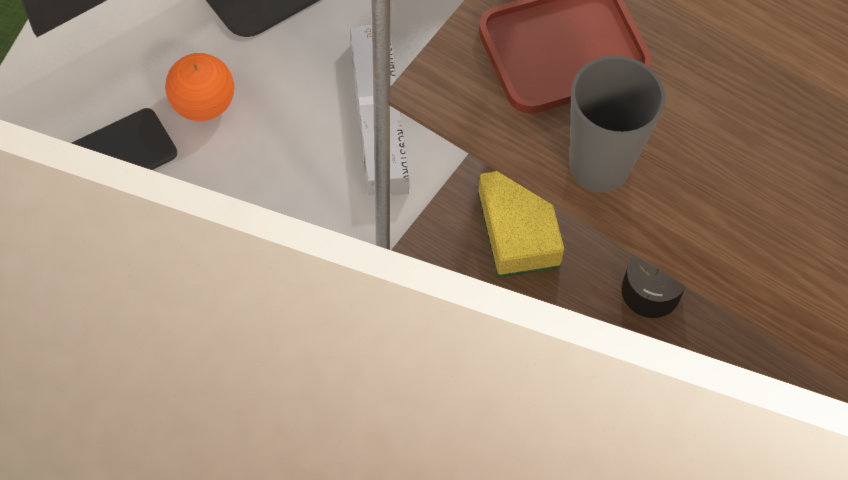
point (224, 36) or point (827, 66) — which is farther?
point (224, 36)

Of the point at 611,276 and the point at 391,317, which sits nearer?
the point at 391,317

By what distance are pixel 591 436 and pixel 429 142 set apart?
60.5 centimetres

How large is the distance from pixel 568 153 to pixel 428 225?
33.5 centimetres

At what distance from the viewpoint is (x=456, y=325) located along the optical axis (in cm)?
89.4

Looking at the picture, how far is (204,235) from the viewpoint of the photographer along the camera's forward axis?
912 mm

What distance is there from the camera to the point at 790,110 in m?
1.181

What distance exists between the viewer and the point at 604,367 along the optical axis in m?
0.871

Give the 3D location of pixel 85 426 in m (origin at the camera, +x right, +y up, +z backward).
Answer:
(-0.338, -0.186, -1.429)

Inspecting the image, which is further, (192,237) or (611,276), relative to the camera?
(611,276)

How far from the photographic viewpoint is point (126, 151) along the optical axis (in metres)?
1.498

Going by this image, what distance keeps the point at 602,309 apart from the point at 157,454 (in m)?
0.467

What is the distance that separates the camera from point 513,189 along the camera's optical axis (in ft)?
4.737

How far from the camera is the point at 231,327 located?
103.9 cm

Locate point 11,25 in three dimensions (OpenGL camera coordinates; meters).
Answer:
(-0.777, 0.404, -2.693)

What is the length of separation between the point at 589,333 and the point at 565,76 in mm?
381

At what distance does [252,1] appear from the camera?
1.587 metres

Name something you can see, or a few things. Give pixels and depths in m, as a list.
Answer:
- sponge (519,227): 1.424 m
- cup (612,107): 1.123 m
